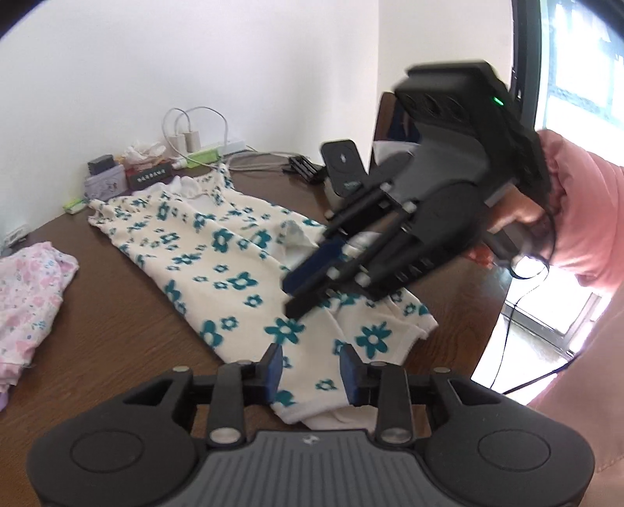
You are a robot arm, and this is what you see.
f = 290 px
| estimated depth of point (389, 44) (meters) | 0.920 |
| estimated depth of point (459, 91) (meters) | 0.107 |
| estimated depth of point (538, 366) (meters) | 0.983 |
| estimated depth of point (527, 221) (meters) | 0.182 |
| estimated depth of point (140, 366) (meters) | 0.199 |
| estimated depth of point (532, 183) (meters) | 0.131 |
